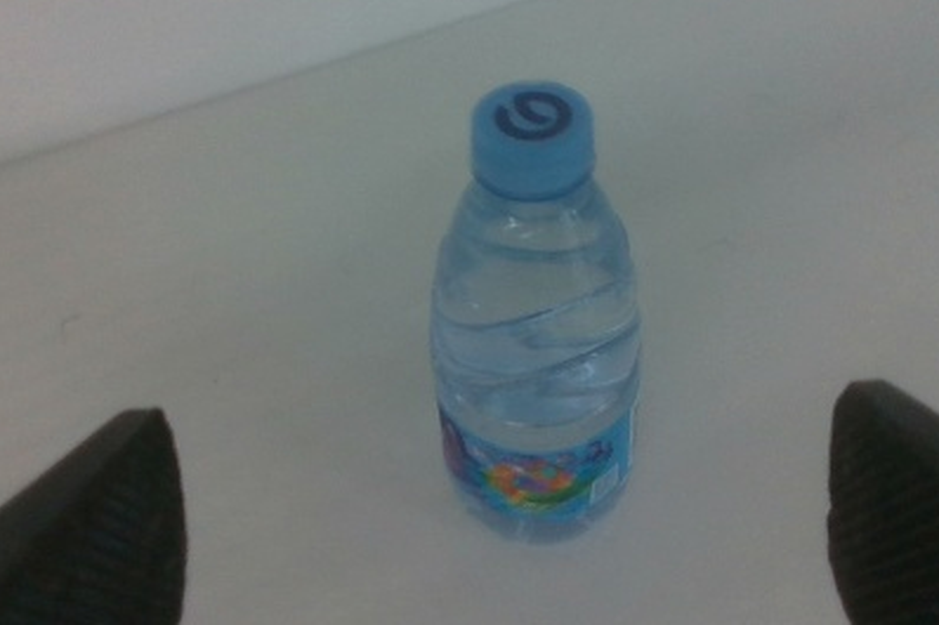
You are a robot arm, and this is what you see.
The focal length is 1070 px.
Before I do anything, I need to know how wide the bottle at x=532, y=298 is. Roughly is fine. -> 61 millimeters.
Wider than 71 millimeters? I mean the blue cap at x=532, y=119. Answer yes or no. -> No.
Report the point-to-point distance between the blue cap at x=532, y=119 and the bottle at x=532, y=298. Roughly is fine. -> 54 millimeters.
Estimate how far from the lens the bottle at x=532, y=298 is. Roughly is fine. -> 298 millimeters.
